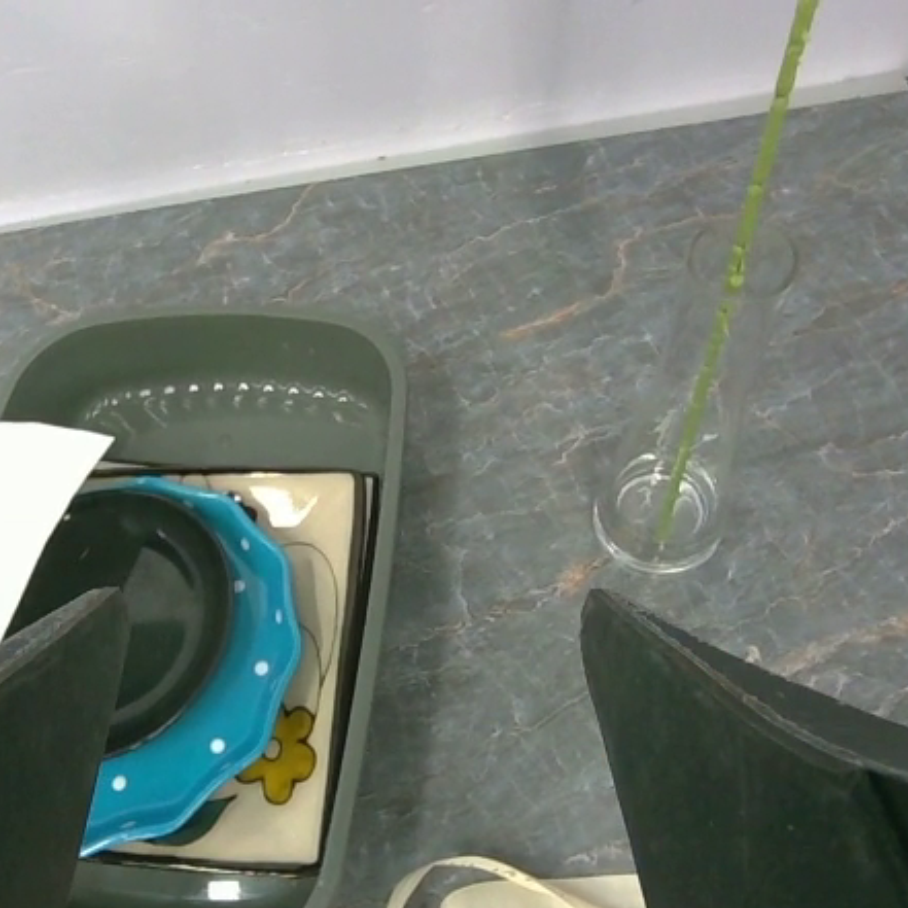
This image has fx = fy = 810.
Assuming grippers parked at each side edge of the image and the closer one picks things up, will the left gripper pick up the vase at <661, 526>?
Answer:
no
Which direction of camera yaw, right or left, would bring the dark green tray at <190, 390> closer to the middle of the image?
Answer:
left
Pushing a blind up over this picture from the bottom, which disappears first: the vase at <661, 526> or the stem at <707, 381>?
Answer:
the vase
